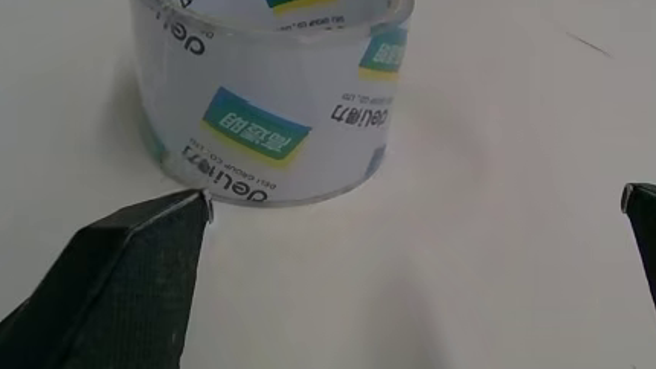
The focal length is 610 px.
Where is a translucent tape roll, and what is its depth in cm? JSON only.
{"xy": [328, 14], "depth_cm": 23.2}
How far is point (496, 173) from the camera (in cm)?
22.8
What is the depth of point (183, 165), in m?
0.191
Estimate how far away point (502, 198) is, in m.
0.215
